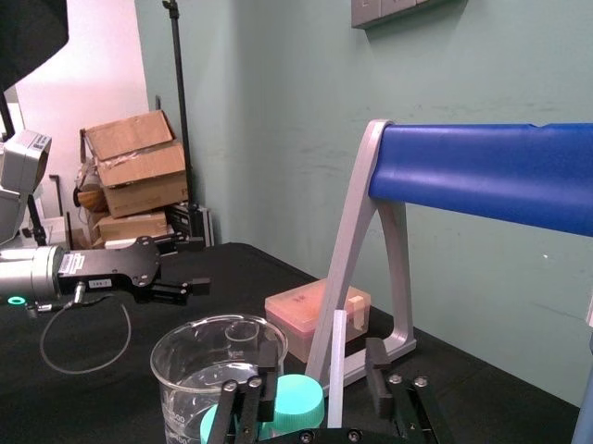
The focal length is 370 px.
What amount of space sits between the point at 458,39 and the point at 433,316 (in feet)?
1.834

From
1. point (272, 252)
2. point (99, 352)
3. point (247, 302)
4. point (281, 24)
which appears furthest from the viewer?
point (272, 252)

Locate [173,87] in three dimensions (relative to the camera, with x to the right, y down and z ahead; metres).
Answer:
(-0.669, -0.745, 1.920)

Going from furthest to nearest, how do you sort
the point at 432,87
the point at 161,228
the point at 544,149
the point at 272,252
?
the point at 161,228
the point at 272,252
the point at 432,87
the point at 544,149

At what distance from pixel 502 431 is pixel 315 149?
82.4 centimetres

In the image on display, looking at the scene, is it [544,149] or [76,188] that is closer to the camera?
[544,149]

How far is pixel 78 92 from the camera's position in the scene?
216.6 cm

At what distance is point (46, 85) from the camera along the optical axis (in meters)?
2.081

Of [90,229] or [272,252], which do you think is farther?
[90,229]

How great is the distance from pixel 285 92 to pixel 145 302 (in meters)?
0.875

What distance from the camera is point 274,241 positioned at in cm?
132.0

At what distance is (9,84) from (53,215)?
1505 millimetres

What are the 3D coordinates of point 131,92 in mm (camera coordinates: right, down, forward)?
(-1077, -868, 2308)

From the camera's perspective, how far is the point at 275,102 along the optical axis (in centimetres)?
114.9

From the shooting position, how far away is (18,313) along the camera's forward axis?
1.820 ft

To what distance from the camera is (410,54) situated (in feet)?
2.386

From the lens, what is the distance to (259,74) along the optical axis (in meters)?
1.194

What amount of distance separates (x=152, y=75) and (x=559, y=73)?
2191 millimetres

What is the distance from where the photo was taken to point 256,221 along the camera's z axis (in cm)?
140.8

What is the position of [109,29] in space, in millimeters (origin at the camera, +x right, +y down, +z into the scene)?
(-1141, -1193, 2164)

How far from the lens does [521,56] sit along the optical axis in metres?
0.570

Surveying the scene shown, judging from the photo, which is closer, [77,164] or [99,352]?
[99,352]

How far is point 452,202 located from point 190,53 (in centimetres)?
166.5
